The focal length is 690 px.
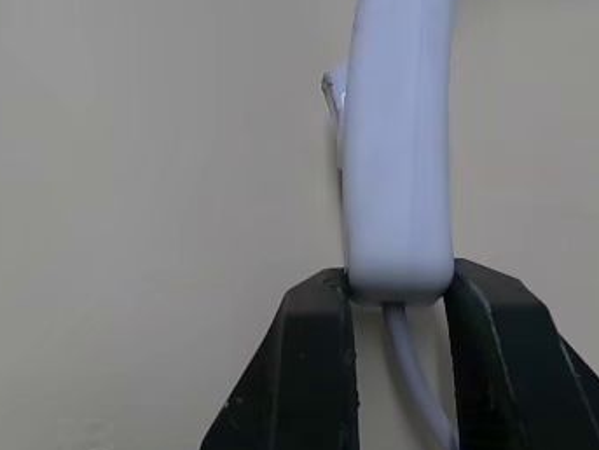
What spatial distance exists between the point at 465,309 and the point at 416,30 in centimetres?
4.1

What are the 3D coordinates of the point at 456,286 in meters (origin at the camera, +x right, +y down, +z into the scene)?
(0.021, 0.008, 0.089)

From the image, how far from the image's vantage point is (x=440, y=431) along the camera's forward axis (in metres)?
0.10

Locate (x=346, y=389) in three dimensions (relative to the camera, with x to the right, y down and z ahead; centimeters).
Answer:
(0.5, 1.6, 6.8)

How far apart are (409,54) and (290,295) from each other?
1.51 inches

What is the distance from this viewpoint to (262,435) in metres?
0.07

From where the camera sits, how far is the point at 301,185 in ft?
0.36

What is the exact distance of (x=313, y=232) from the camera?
0.11 meters

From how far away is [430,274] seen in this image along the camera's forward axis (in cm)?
8.9

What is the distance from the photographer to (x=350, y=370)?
0.07m

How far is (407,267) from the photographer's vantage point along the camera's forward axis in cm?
8.9

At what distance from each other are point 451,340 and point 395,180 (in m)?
0.02

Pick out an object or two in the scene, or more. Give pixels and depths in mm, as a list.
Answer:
- switch (400,135): 93 mm

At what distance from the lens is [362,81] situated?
97 millimetres
